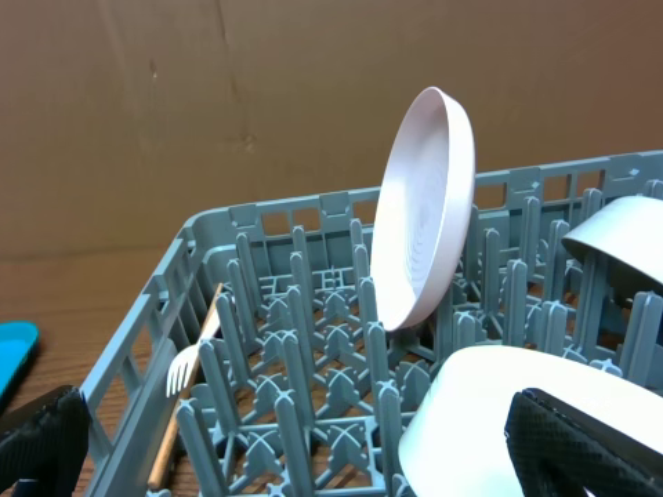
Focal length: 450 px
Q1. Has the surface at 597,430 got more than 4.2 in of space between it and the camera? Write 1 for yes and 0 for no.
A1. 0

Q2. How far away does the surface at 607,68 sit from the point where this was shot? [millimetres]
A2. 535 mm.

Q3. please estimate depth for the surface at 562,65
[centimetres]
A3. 53.4 cm.

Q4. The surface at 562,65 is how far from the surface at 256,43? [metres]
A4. 0.358 m.

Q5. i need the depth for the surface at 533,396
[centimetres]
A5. 9.0 cm.

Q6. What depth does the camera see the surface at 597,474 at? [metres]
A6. 0.072 m.

